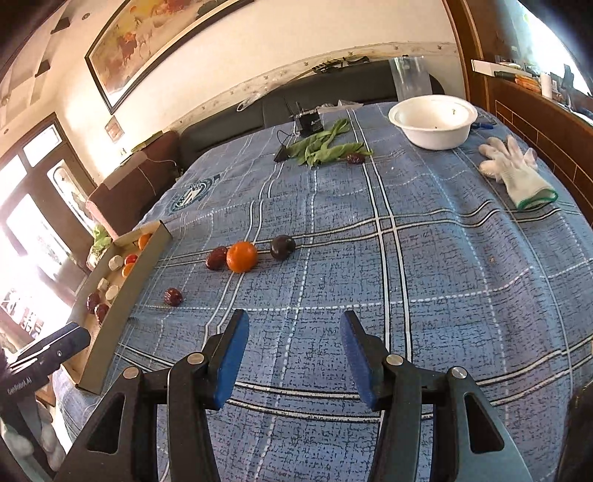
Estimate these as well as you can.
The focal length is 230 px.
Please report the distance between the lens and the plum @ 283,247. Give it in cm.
21.9
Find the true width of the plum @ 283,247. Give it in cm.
2.6
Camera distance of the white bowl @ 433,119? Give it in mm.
284
